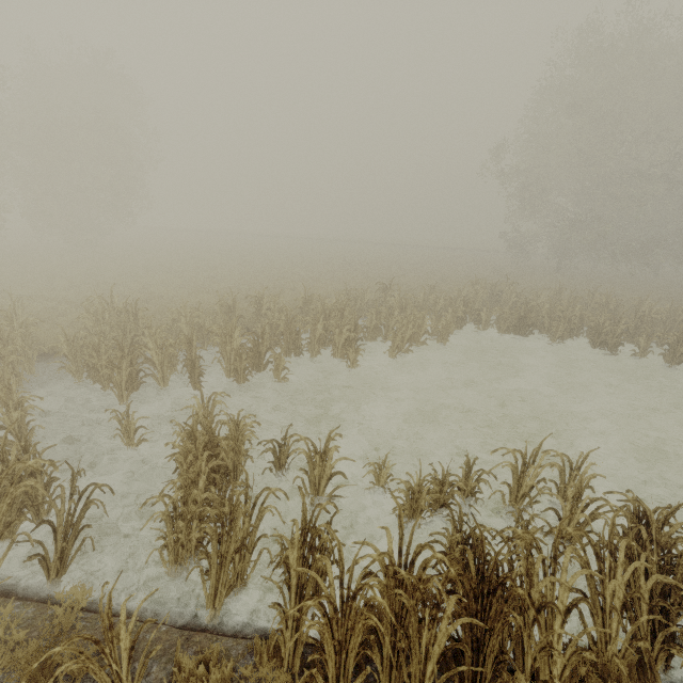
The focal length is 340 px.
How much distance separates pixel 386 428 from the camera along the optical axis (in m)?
9.10

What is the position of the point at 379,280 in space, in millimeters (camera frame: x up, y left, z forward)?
(4063, -2508, 22609)

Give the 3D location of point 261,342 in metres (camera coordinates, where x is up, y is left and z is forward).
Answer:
(-0.02, 2.37, 10.19)

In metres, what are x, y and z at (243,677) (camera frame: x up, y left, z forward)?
(-3.51, 1.02, 3.57)

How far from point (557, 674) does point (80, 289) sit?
22.2 m

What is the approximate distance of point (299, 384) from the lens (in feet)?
34.9

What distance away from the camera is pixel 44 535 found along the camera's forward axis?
547cm

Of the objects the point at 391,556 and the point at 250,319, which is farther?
the point at 250,319

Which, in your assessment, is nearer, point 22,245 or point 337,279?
point 337,279

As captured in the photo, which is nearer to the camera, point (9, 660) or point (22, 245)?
point (9, 660)

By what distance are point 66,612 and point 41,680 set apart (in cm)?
70

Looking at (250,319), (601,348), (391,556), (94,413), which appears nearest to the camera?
(391,556)

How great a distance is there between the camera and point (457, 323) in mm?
15547

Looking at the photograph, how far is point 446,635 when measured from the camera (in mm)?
3141

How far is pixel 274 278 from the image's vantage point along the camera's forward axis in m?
21.9

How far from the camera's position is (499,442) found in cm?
879

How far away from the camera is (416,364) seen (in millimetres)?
12844

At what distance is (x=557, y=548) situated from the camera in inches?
152

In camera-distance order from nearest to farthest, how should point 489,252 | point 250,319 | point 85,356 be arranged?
point 85,356 → point 250,319 → point 489,252

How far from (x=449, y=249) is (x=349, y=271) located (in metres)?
24.0

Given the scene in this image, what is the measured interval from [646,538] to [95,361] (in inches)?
448
